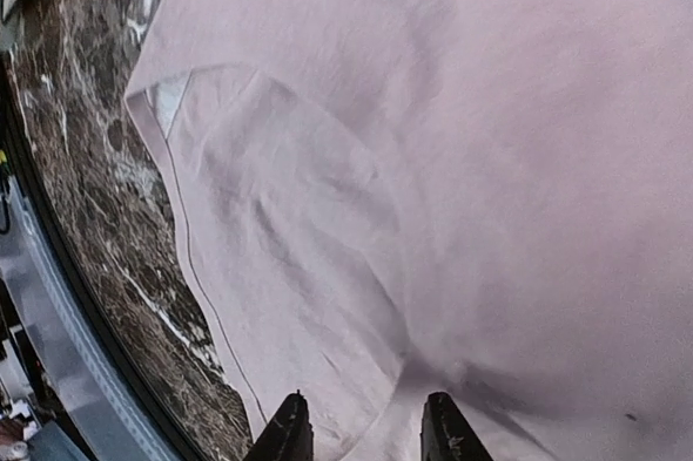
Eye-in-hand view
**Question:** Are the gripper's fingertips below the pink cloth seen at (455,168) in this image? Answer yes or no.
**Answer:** yes

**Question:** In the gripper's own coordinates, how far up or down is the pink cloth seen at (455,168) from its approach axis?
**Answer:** up 6.2 cm

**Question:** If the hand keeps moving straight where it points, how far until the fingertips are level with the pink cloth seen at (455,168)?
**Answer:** approximately 1.9 cm

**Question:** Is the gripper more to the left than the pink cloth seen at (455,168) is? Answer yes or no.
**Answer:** yes

